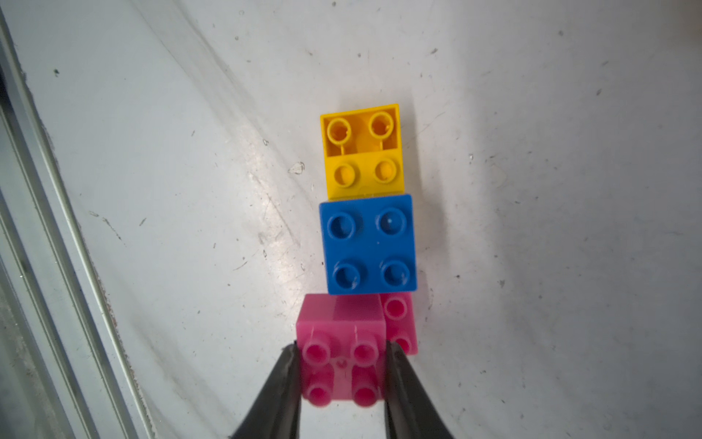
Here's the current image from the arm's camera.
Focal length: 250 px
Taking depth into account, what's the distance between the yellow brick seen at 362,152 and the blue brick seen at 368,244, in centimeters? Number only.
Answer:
3.8
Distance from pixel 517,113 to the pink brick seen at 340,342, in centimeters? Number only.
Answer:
11.4
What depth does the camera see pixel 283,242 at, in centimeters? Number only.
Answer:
12.7
